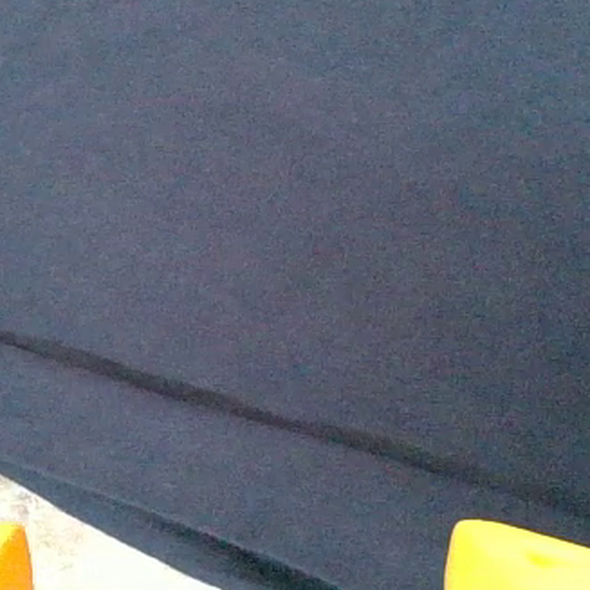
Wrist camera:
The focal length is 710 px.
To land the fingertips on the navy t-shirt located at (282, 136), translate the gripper one centimetre right, two centimetres up and sixteen centimetres forward.
